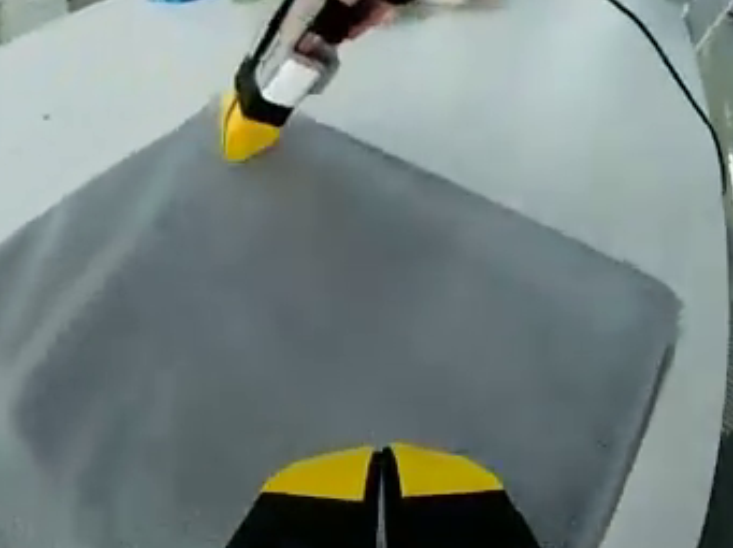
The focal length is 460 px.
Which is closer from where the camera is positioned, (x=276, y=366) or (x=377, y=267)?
(x=276, y=366)

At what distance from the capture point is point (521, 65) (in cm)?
43.8

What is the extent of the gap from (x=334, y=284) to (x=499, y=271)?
0.270 feet

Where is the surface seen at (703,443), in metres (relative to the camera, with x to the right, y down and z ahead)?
(0.150, 0.081, 0.154)

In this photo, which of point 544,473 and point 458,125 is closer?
point 544,473

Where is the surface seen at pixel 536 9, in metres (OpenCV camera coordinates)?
(0.288, -0.452, 0.648)

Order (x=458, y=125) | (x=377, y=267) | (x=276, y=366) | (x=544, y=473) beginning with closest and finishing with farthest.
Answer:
(x=544, y=473), (x=276, y=366), (x=377, y=267), (x=458, y=125)

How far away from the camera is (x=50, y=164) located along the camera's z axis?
299 millimetres

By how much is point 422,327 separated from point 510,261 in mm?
65

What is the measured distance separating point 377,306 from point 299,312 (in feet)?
0.115

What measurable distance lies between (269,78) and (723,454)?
0.290 metres

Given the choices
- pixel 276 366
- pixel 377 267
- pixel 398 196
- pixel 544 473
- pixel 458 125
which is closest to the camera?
pixel 544 473

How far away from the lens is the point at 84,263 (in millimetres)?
226

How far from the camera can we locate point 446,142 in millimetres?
313

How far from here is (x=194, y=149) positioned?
304 millimetres

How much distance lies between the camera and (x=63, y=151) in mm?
312

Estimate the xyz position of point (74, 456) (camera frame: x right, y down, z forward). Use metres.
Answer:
(-0.120, 0.076, 0.148)

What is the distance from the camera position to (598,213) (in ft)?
0.867

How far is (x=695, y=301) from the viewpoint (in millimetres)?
212

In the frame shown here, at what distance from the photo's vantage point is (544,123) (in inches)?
13.58

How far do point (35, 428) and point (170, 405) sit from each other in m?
0.071

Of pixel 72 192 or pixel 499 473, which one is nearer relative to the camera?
pixel 499 473

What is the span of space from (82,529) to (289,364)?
11.3 cm
